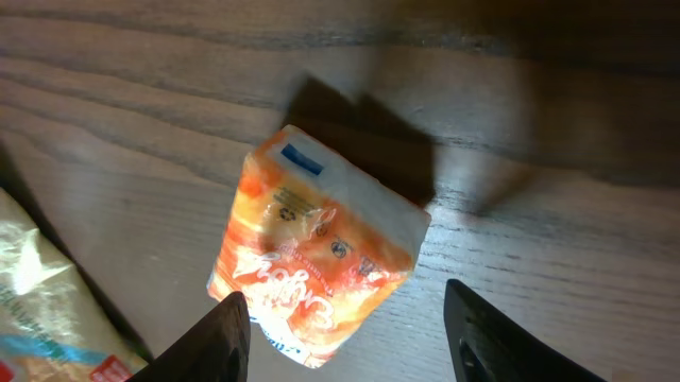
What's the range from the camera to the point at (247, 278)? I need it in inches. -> 4.1
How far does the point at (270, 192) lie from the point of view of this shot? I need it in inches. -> 3.6
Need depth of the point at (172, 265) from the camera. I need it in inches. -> 7.0
